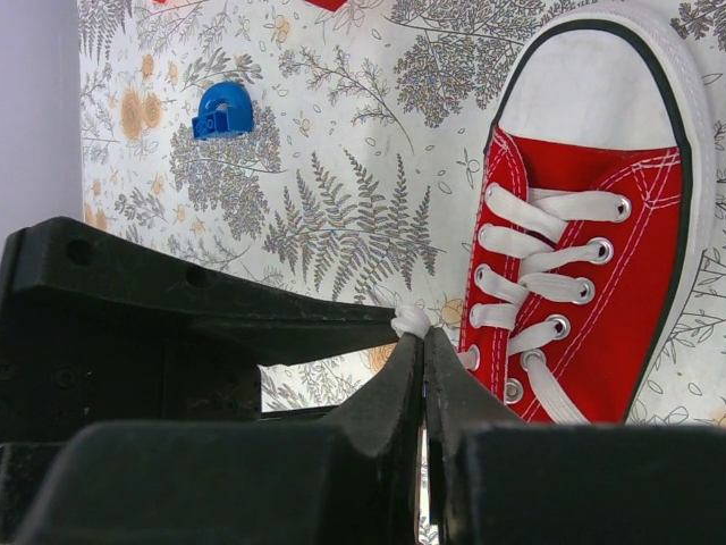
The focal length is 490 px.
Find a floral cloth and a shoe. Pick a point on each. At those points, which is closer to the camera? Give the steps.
Floral cloth: pixel (321, 207), depth ~ 32.2 cm
Shoe: pixel (594, 216), depth ~ 17.4 cm
Comparison: 17.4 < 32.2
Closer: shoe
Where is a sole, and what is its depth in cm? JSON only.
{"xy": [641, 23], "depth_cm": 17.7}
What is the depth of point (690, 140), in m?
0.165
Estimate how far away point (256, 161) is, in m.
0.356
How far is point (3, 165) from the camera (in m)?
0.558
